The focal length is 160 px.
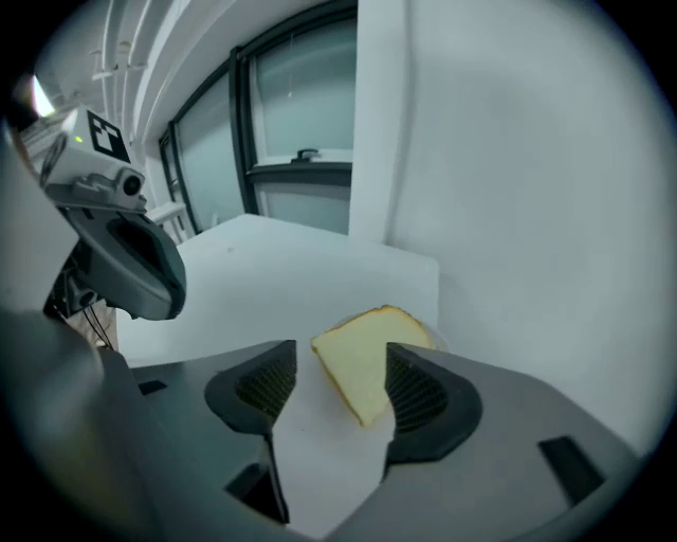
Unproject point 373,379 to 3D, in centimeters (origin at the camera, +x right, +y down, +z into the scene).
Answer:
(3.7, 12.1, 15.2)

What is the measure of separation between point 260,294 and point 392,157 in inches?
16.32

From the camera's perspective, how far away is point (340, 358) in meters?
0.17

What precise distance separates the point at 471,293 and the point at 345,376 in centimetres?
47.5

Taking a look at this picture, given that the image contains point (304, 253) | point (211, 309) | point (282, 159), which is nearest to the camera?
point (211, 309)

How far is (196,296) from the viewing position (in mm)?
281

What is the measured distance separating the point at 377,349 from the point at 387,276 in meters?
0.20

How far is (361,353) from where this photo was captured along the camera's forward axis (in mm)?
175

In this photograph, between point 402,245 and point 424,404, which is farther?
point 402,245

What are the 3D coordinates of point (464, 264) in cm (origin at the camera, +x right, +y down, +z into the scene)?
(35.1, -1.3, 38.2)

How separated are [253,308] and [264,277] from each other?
8.5 centimetres

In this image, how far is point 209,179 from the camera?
1.24 meters

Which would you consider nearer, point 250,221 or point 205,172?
point 250,221

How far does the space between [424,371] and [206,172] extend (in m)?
2.08

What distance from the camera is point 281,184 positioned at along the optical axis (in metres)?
0.90

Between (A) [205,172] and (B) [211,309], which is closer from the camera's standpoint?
(B) [211,309]

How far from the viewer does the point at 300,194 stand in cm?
87.1

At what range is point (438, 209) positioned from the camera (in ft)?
1.15

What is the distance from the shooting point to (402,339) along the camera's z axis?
18.9 cm

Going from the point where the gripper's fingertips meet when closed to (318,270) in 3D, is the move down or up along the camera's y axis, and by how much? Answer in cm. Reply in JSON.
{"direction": "up", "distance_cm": 4.9}

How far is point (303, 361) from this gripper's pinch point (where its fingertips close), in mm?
130

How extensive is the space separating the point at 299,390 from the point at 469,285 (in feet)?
1.66

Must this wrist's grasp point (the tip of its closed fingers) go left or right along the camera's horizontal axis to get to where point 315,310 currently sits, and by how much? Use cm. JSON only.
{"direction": "left", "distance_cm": 3.5}

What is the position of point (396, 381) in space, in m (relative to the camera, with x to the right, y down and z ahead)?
(0.032, 0.065, 0.078)

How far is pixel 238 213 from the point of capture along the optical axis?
1272 millimetres

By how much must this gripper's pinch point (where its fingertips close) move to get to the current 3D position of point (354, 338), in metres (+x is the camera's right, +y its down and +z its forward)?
(0.026, 0.034, 0.083)

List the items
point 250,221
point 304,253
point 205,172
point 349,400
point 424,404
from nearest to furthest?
point 424,404 → point 349,400 → point 304,253 → point 250,221 → point 205,172
